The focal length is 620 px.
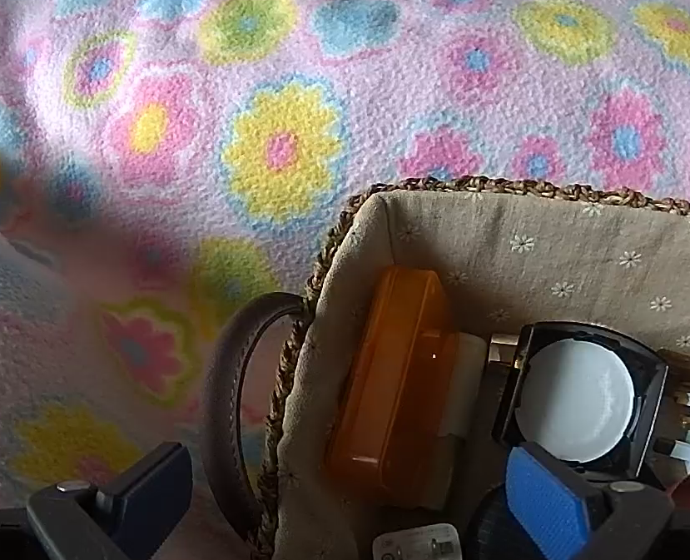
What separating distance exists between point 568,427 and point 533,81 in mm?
152

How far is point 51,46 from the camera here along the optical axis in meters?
0.307

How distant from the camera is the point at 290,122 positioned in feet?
0.864

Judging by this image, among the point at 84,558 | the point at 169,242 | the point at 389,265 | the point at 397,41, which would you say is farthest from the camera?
the point at 169,242

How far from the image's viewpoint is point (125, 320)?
28.9 cm

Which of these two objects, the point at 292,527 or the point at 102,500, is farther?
the point at 292,527

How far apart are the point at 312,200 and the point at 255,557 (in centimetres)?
15.0

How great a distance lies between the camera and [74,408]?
0.557ft

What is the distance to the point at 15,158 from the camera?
0.965 ft

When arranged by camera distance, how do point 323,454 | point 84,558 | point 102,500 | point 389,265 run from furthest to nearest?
point 389,265 → point 323,454 → point 102,500 → point 84,558

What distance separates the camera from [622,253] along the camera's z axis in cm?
23.2

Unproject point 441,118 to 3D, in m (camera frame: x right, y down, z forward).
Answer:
(0.041, -0.069, 0.255)

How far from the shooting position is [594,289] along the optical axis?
250mm

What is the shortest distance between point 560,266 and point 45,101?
27.3cm

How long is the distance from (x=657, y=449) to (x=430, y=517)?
0.107m

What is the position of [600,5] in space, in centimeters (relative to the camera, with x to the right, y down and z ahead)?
(13.3, -14.6, 28.3)

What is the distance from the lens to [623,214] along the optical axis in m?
0.221

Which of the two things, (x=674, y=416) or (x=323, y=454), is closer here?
(x=323, y=454)

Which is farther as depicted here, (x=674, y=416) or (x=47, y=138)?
(x=47, y=138)

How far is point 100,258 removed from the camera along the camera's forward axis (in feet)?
0.990

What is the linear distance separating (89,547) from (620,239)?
21.7cm

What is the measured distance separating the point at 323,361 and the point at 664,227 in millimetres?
142

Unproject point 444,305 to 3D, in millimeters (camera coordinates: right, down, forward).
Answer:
(41, 10, 251)
